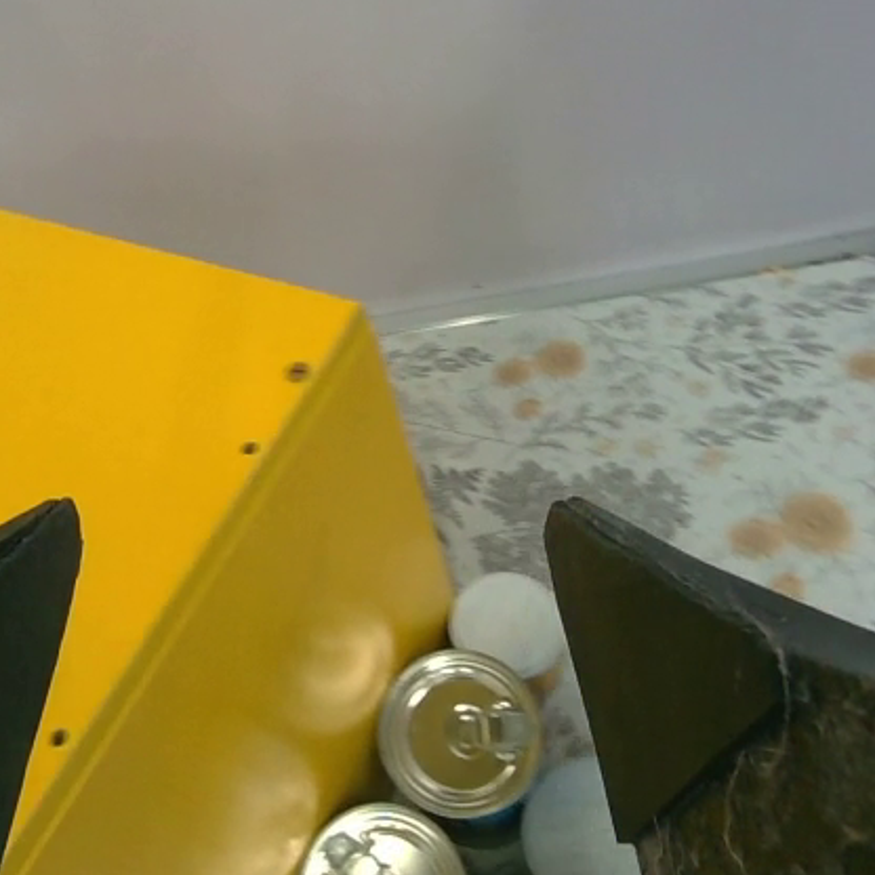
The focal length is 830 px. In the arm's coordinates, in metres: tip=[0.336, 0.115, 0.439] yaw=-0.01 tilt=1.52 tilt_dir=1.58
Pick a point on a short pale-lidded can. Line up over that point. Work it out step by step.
Short pale-lidded can: at (379, 857)
Spot straight below the gripper: (498, 846)
Offset right in the picture ≈ -0.057 m
Offset up in the picture ≈ -0.007 m
Picture right, in the arm's axes = (cos(yaw), sin(yaw)) = (cos(-0.01), sin(-0.01)) = (1.000, -0.010)
Picture up, in the arm's axes = (-sin(yaw), cos(yaw)) = (0.010, 1.000)
Move = offset right × picture right + offset up × picture up = -0.057 × (1.000, -0.010) + (-0.007) × (0.010, 1.000) = (-0.057, -0.006) m
Goal = tip + move = (0.336, 0.115) + (-0.057, -0.006) = (0.279, 0.109) m
Length of the move = √((-0.057)² + (-0.006)²) = 0.057 m
Lined up before the move (within 0.02 m)? 0.057 ≥ 0.02, so no
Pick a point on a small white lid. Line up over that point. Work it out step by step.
Small white lid: at (505, 615)
Spot straight below the gripper: (498, 846)
Offset right in the picture ≈ 0.020 m
Offset up in the picture ≈ 0.125 m
Picture right, in the arm's axes = (cos(yaw), sin(yaw)) = (cos(-0.01), sin(-0.01)) = (1.000, -0.010)
Picture up, in the arm's axes = (-sin(yaw), cos(yaw)) = (0.010, 1.000)
Move = offset right × picture right + offset up × picture up = 0.020 × (1.000, -0.010) + 0.125 × (0.010, 1.000) = (0.021, 0.125) m
Goal = tip + move = (0.336, 0.115) + (0.021, 0.125) = (0.357, 0.240) m
Length of the move = √(0.021² + 0.125²) = 0.127 m
Lined up before the move (within 0.02 m)? 0.127 ≥ 0.02, so no
